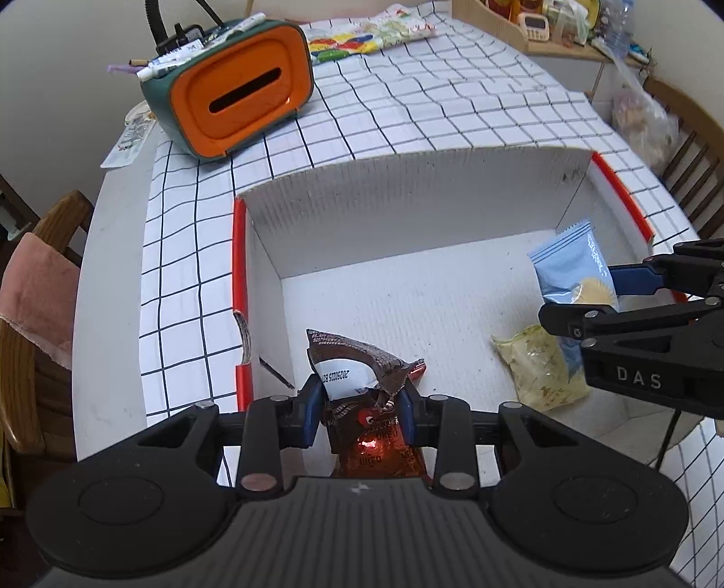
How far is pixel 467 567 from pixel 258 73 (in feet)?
1.422

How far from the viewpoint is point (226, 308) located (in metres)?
0.286

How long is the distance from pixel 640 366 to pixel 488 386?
0.516 feet

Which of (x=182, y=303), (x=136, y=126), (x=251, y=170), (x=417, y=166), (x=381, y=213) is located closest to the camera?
(x=417, y=166)

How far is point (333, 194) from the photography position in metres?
0.222

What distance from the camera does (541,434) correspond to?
8.0 centimetres

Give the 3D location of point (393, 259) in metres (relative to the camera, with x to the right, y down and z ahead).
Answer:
(0.031, -0.036, 0.292)

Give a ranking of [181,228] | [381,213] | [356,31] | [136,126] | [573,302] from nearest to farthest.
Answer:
[573,302] < [381,213] < [181,228] < [136,126] < [356,31]

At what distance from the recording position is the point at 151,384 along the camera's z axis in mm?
258

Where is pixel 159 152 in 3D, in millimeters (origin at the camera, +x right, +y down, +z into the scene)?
(-291, -217, 400)

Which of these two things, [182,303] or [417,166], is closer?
[417,166]

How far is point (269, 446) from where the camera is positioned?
2.91 inches

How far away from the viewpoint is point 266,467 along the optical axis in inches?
2.57

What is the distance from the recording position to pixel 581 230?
170 millimetres

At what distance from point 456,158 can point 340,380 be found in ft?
0.549

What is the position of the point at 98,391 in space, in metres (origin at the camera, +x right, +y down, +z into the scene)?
(-0.261, 0.090, 0.259)

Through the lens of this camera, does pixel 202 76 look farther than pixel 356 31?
No

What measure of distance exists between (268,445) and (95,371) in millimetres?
319

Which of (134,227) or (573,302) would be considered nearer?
(573,302)

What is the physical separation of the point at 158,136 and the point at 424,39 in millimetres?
514

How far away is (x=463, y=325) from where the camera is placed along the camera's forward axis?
261 mm

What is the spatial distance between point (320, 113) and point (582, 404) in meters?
0.449

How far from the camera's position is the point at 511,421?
84 mm
